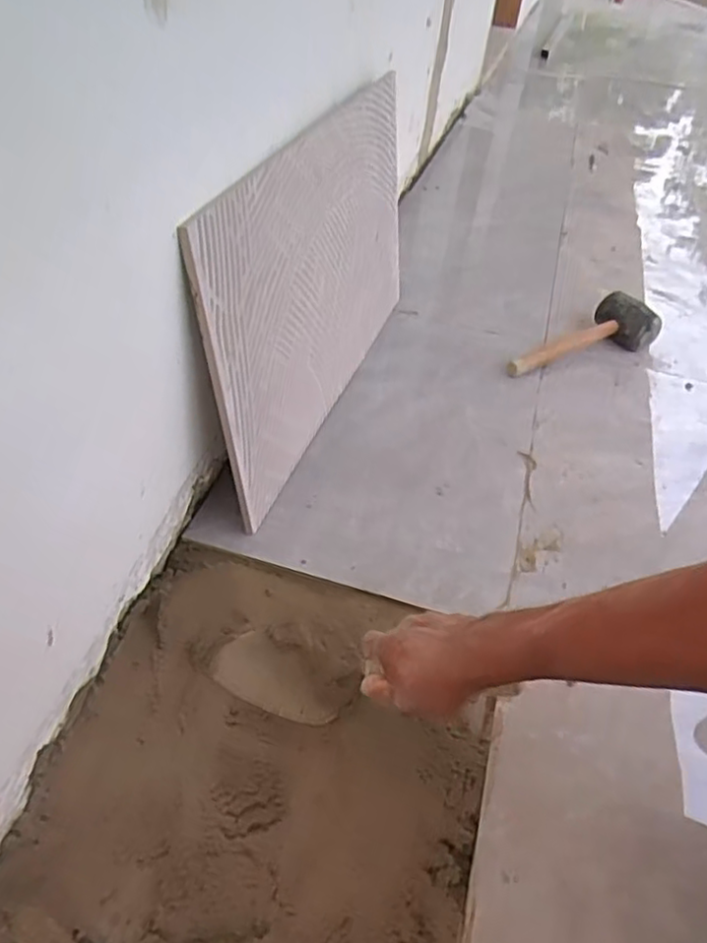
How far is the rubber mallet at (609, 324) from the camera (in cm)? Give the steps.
Endpoints: (508, 363), (660, 331)
Physical size ≈ 25.1 cm
Size in the image = √((660 − 508)² + (363 − 331)²) = 155 px
Focal length ≈ 680 px
Distance = focal length × physical size / size in the image = 680 × 25.1 / 155 = 110.1 cm
